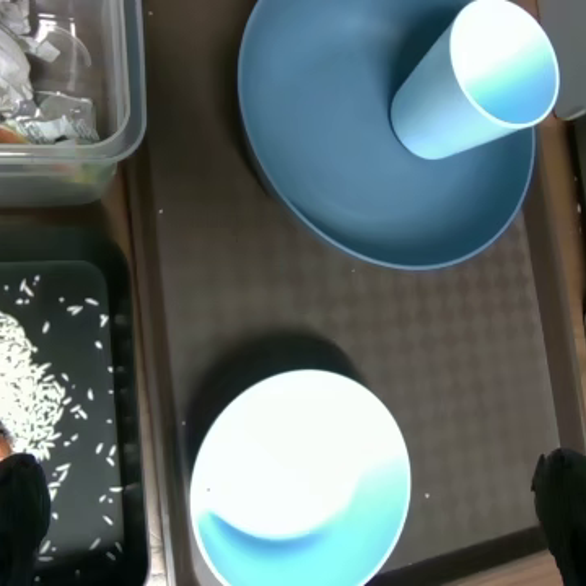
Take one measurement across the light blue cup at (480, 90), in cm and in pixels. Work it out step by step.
True size ≈ 7.1 cm
Edges: (429, 50), (526, 126)
Size in pixels = √((526 - 429)² + (126 - 50)²) = 123 px
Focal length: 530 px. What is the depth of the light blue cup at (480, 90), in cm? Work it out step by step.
Depth = focal length · true size / size in pixels = 530 · 7.1 / 123 = 30.6 cm
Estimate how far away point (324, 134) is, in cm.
34.6
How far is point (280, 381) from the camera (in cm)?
27.2
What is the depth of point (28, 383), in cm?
27.3
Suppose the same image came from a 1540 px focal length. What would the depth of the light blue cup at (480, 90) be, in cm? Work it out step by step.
Depth = focal length · true size / size in pixels = 1540 · 7.1 / 123 = 88.9 cm
